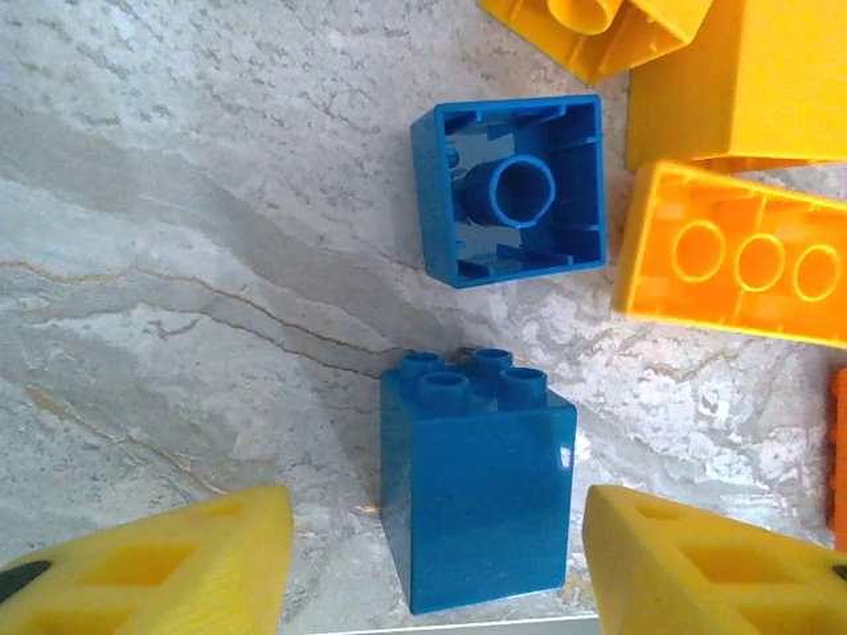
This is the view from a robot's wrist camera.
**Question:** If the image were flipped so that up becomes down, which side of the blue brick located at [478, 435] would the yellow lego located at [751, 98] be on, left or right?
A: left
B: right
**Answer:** B: right

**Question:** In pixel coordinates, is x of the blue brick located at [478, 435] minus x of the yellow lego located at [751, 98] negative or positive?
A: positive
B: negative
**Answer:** B: negative

